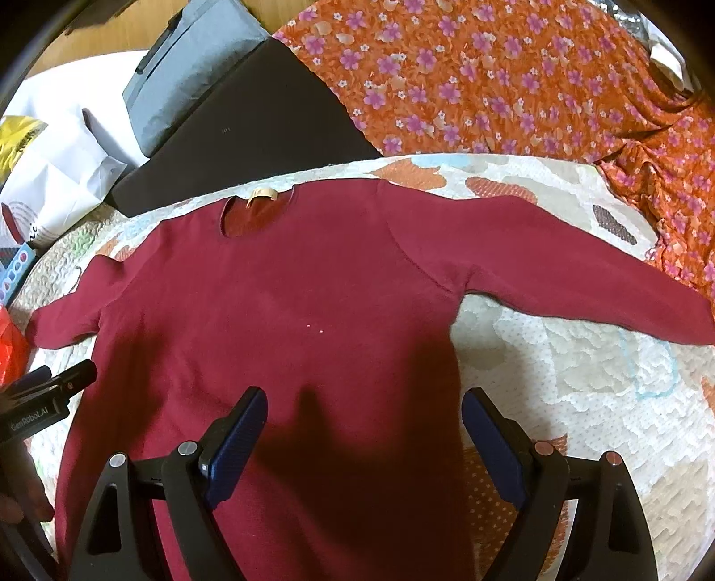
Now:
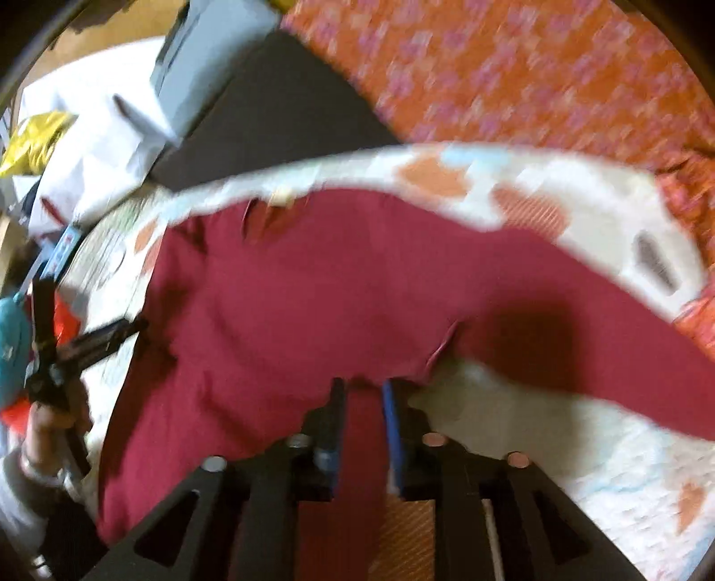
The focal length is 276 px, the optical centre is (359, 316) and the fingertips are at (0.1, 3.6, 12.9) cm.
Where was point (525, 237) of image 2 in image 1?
[513, 199]
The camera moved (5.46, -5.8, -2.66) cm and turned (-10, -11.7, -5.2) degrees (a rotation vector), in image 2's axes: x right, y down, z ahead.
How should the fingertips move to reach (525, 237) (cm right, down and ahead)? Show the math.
Same point in image 1: (513, 199)
Lens distortion: too large to triangulate
Estimated depth ≈ 18.7 cm
Right of the camera ≈ 13.5 cm
Down from the camera ≈ -6.4 cm
From the fingertips = (right, down, depth) − fingertips = (13.5, -6.4, 18.7) − (0.1, 3.6, 12.9) = (13.4, -10.0, 5.8) cm
If I closed now, would that point be between the fingertips? no
